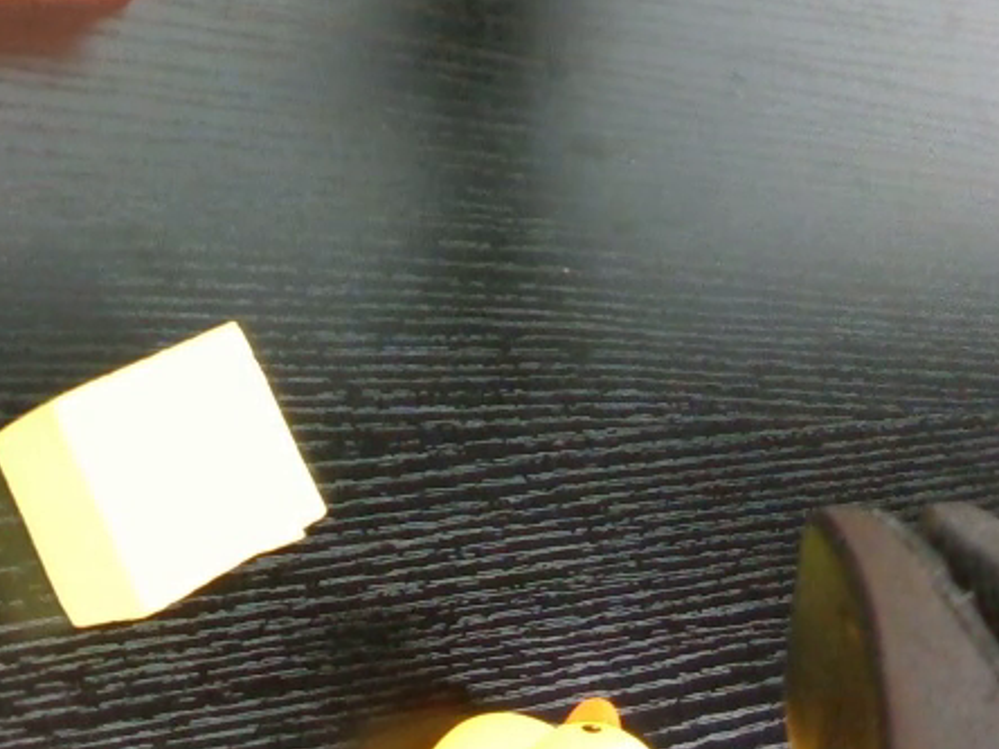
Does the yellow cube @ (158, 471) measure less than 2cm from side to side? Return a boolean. False
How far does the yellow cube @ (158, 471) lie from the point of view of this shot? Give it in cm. 21.8cm
